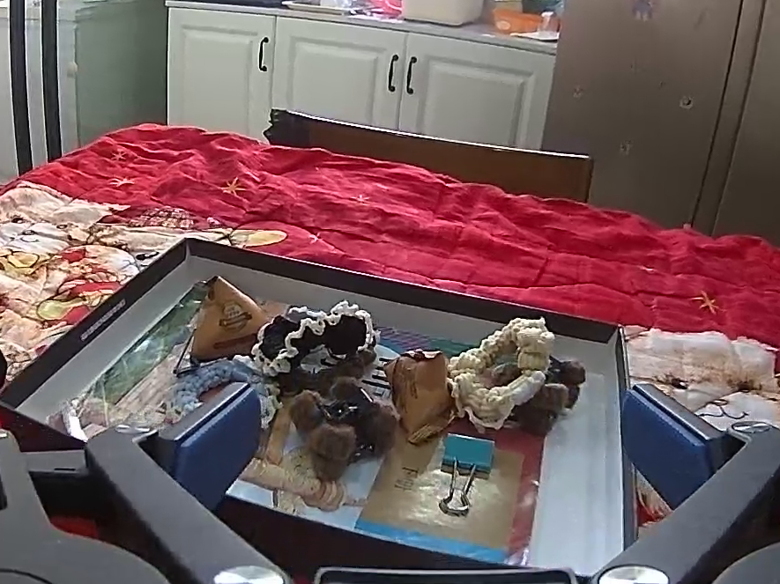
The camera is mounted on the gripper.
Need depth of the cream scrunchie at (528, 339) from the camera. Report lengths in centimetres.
approximately 36.6 centimetres
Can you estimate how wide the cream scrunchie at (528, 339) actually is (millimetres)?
approximately 64 millimetres
